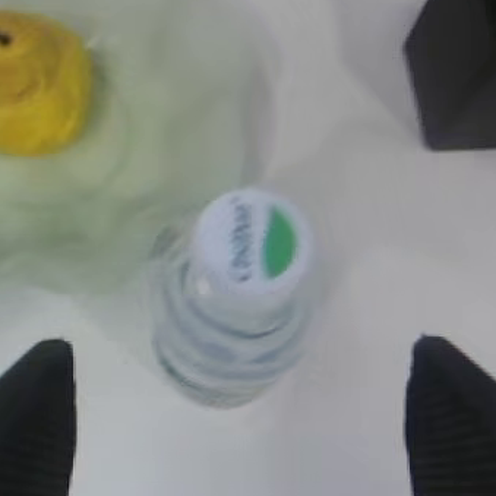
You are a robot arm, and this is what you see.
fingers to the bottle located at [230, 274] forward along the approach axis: 7 centimetres
